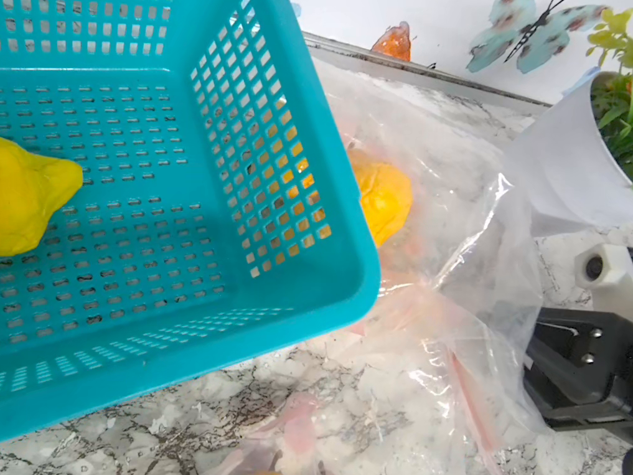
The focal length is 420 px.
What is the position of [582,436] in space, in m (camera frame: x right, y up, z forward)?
(0.245, -0.182, 0.467)

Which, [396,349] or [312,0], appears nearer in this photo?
[396,349]

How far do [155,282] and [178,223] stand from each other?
4.8 centimetres

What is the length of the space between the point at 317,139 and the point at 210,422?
18.4 cm

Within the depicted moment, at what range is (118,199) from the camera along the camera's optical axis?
27.9cm

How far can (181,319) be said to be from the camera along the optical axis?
0.267 metres

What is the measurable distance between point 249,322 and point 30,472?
15.1cm

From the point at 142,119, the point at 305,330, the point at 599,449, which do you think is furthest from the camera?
the point at 599,449

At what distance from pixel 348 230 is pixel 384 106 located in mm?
259

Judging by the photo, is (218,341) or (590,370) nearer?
(218,341)

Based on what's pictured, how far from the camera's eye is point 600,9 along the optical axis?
1.801 feet

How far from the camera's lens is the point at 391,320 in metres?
0.384

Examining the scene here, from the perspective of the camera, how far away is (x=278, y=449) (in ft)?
0.943

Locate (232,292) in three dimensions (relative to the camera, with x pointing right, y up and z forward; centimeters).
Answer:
(-6.4, -3.9, 30.6)

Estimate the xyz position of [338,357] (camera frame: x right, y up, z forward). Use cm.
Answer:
(1.4, -9.0, 34.2)

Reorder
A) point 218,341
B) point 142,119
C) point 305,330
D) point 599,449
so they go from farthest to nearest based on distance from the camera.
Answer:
point 599,449, point 142,119, point 305,330, point 218,341

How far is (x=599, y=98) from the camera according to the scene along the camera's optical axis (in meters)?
0.438

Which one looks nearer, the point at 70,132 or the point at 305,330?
the point at 305,330

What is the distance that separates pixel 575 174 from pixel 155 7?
368 millimetres

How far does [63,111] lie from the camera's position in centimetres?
27.7

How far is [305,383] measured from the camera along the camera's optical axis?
317 mm

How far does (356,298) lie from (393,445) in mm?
168

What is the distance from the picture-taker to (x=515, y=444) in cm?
41.4
